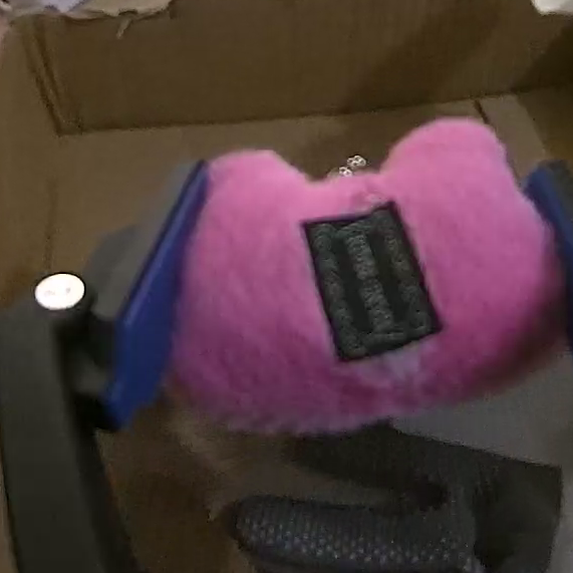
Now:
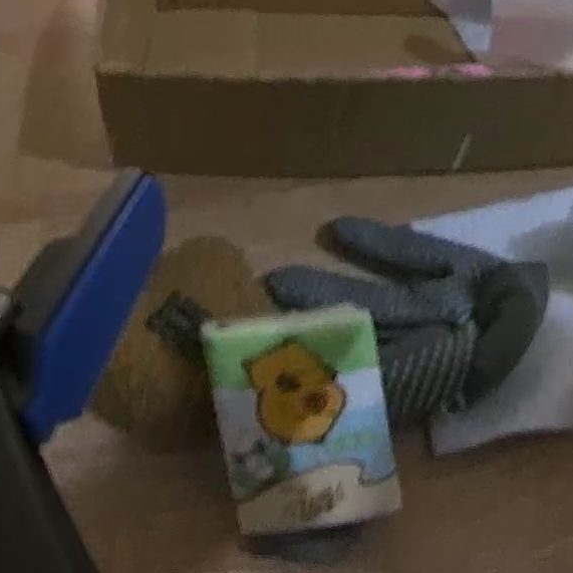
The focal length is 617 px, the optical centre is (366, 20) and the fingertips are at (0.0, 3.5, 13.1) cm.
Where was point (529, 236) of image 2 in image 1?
[536, 429]
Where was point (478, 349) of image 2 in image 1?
out of view
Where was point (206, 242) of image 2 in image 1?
[150, 485]
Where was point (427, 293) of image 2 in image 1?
[424, 526]
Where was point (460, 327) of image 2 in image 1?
out of view
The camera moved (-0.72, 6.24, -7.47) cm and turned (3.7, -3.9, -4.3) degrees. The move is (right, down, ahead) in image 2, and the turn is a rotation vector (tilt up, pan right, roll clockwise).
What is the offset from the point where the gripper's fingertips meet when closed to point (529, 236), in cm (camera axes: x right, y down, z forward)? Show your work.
In image 1: (536, 429)
Lens distortion: too large to triangulate
Depth by eye ≈ 23.2 cm
Right of the camera ≈ 6.5 cm
Down from the camera ≈ 8.7 cm
From the fingertips = (right, down, depth) − fingertips = (6.5, 8.7, 23.2) − (0.0, 3.5, 13.1) = (6.5, 5.2, 10.1) cm
Between the fingers? no
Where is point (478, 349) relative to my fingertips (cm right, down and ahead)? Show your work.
In image 1: out of view, so can't triangulate
Depth by eye ≈ 17.3 cm
Right of the camera ≈ 3.5 cm
Down from the camera ≈ 10.4 cm
From the fingertips = (right, down, depth) − fingertips = (3.5, 10.4, 17.3) − (0.0, 3.5, 13.1) = (3.5, 6.9, 4.2) cm
Between the fingers? no
